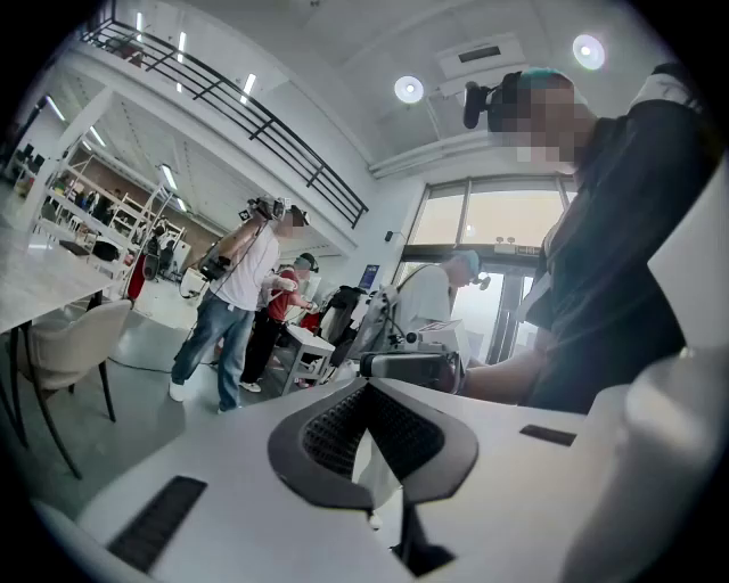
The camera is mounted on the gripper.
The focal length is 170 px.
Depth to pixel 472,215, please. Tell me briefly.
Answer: Estimated at 8.1 feet.
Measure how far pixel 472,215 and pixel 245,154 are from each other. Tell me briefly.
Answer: About 12.0 feet.
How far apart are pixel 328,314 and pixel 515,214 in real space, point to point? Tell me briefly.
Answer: Best guess: 10.6 feet.
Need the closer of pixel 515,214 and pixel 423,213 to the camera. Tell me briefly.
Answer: Pixel 515,214, I think.
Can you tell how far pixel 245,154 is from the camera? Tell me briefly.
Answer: Somewhere near 5.8 feet.
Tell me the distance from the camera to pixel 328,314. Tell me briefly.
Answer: 8.0 feet, roughly.
